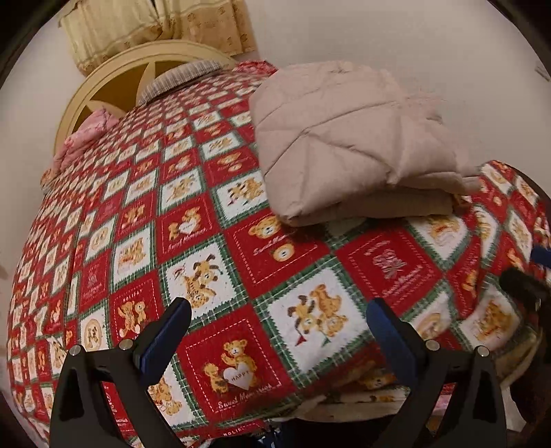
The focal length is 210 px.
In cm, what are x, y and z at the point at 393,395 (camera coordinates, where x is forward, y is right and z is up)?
(13.0, 10.8, -14.8)

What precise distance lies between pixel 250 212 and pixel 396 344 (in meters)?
0.22

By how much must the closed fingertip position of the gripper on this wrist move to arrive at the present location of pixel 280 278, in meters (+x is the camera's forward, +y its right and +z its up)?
(0.072, 0.003, -0.007)

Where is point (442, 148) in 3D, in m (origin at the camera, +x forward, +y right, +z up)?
(0.148, 0.165, 0.087)

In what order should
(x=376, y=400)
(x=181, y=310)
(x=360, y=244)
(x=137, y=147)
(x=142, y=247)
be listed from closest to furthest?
(x=181, y=310)
(x=376, y=400)
(x=360, y=244)
(x=142, y=247)
(x=137, y=147)

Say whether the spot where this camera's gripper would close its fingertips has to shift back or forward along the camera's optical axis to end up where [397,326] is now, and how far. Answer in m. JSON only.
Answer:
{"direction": "back", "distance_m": 0.055}

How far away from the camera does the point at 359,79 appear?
228 millimetres

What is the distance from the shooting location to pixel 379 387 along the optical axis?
138 millimetres

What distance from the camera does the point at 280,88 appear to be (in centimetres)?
25.2

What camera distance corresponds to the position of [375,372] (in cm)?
14.6

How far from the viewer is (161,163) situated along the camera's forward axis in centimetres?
40.6

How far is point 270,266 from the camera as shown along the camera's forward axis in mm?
211

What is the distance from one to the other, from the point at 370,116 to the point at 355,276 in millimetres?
157

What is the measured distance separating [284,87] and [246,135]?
0.18m

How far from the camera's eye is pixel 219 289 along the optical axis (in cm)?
20.3

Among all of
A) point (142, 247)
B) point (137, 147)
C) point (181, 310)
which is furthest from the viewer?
point (137, 147)

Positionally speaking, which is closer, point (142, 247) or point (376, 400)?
point (376, 400)

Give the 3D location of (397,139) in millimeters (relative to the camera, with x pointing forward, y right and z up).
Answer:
(151, 108, 86)

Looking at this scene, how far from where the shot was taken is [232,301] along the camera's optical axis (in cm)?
19.5

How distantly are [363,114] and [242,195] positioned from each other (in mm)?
185

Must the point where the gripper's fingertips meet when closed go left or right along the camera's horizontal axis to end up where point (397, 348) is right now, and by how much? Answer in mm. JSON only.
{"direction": "right", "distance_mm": 51}

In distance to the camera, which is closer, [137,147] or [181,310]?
[181,310]

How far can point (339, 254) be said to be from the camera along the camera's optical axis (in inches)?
8.20

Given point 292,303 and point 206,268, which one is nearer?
point 292,303

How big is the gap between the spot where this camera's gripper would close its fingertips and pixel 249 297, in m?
0.07

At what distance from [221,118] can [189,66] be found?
1049 mm

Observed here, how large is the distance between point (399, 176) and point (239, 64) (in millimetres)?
1839
